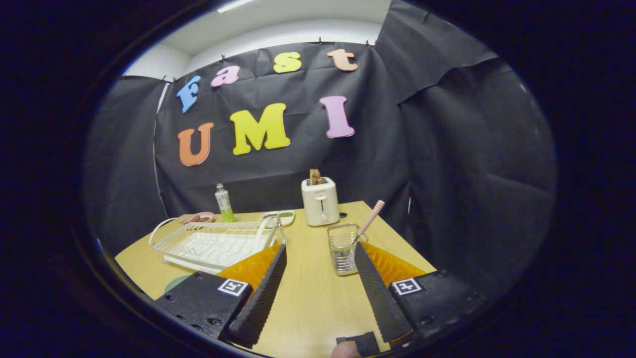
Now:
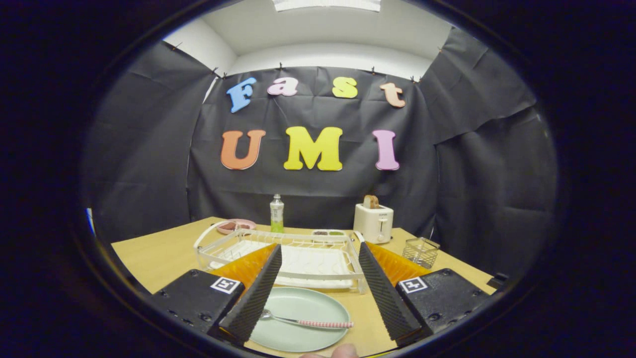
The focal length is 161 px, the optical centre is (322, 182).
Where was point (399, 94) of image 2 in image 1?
[350, 58]
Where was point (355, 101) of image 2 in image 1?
[299, 73]
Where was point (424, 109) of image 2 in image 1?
[382, 69]
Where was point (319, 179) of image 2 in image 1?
[269, 158]
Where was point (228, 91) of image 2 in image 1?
[178, 94]
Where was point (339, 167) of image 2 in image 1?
[287, 142]
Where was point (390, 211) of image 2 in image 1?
[332, 185]
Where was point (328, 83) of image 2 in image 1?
[269, 62]
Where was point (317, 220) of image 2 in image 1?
[273, 201]
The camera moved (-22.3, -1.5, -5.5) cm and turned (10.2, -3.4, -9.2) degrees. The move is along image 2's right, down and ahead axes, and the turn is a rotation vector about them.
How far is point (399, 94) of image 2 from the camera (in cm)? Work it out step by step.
In image 1: (350, 58)
Lens distortion: too large to triangulate
Depth ~ 102.7 cm
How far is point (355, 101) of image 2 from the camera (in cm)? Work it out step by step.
In image 1: (299, 73)
Lens distortion: too large to triangulate
Depth ~ 101.8 cm
